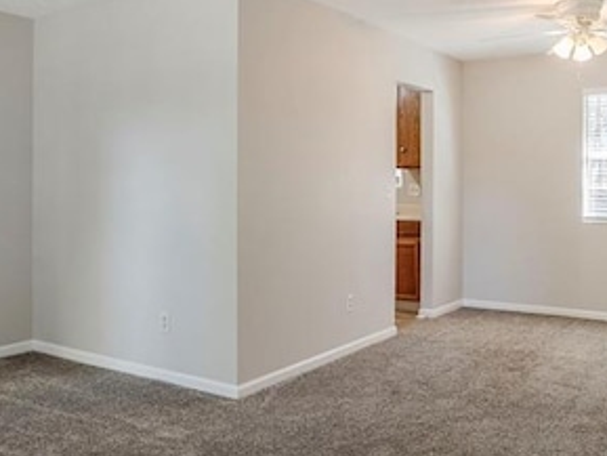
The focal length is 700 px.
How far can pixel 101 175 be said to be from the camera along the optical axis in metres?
4.68

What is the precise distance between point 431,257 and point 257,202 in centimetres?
284

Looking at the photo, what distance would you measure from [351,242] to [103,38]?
2266 millimetres

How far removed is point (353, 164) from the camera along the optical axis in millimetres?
5155

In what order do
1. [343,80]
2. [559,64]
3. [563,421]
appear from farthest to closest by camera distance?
[559,64]
[343,80]
[563,421]

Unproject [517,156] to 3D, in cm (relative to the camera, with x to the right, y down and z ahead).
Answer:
(206, -70, 687)

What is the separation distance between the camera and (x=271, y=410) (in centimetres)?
387

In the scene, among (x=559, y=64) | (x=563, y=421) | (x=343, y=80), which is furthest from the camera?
(x=559, y=64)

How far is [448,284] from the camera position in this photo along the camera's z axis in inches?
271

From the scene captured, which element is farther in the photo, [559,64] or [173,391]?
[559,64]

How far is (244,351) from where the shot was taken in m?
4.13

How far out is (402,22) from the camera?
525 centimetres

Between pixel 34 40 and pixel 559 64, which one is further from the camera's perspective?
pixel 559 64

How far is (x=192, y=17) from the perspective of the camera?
13.7ft

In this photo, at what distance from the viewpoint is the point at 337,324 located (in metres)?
5.00

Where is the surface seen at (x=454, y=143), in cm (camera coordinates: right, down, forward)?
(149, -84, 698)

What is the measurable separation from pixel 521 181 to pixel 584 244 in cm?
82

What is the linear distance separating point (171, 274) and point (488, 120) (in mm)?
3984

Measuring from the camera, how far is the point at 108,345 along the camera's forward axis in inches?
186

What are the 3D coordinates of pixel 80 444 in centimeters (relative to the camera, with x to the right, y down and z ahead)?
(-108, 104, 334)

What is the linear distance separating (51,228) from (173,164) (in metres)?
1.33

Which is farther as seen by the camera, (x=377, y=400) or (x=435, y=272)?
(x=435, y=272)

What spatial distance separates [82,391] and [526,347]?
328 centimetres
